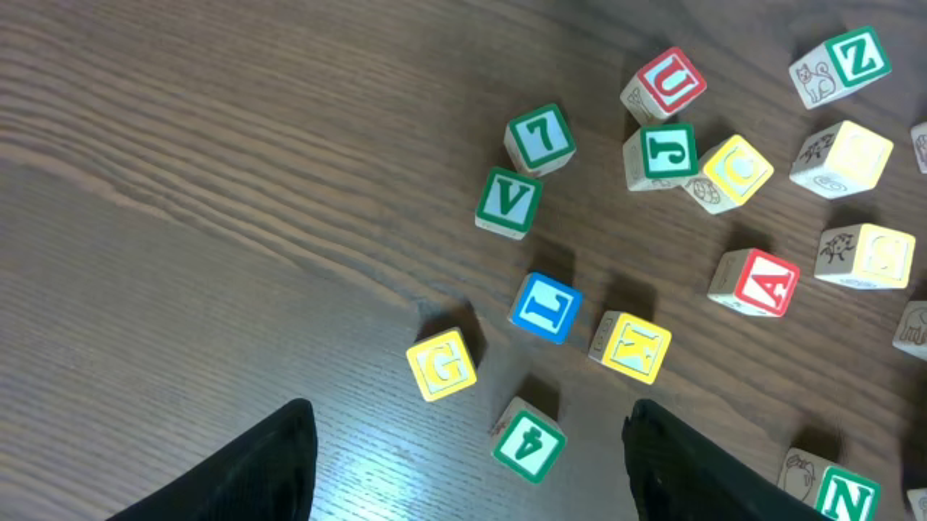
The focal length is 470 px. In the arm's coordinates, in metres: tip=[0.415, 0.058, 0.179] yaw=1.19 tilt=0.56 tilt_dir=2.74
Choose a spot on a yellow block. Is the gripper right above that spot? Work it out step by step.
Yellow block: at (439, 355)
Going straight down, the gripper lands at: (460, 355)
Offset right in the picture ≈ -0.011 m
Offset up in the picture ≈ 0.000 m
Picture right, in the arm's axes = (cos(yaw), sin(yaw)) = (cos(1.19), sin(1.19)) = (0.372, 0.928)
Picture up, in the arm's axes = (-sin(yaw), cos(yaw)) = (-0.928, 0.372)
Move = offset right × picture right + offset up × picture up = -0.011 × (0.372, 0.928) + 0.000 × (-0.928, 0.372) = (-0.004, -0.010) m
Target = tip + move = (0.415, 0.058) + (-0.004, -0.010) = (0.411, 0.048) m
Distance to move = √((-0.004)² + (-0.010)²) = 0.011 m
Lined up (within 0.02 m)? 0.011 < 0.02, so yes
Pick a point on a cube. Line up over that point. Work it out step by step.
Cube: at (837, 167)
Going straight down, the gripper lands at: (460, 355)
Offset right in the picture ≈ 0.206 m
Offset up in the picture ≈ 0.105 m
Picture right, in the arm's axes = (cos(yaw), sin(yaw)) = (cos(1.19), sin(1.19)) = (0.372, 0.928)
Picture up, in the arm's axes = (-sin(yaw), cos(yaw)) = (-0.928, 0.372)
Move = offset right × picture right + offset up × picture up = 0.206 × (0.372, 0.928) + 0.105 × (-0.928, 0.372) = (-0.021, 0.230) m
Target = tip + move = (0.415, 0.058) + (-0.021, 0.230) = (0.394, 0.288) m
Distance to move = √((-0.021)² + 0.230²) = 0.231 m
Already lined up (within 0.02 m)? 0.231 ≥ 0.02, so no
